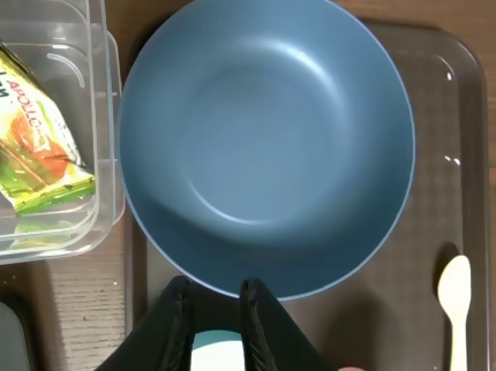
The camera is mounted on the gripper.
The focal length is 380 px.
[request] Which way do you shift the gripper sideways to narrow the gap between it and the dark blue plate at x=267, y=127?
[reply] right
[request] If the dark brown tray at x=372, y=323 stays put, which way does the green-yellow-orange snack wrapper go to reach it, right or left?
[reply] right
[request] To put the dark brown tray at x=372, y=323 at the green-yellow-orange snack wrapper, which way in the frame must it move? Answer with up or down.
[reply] up
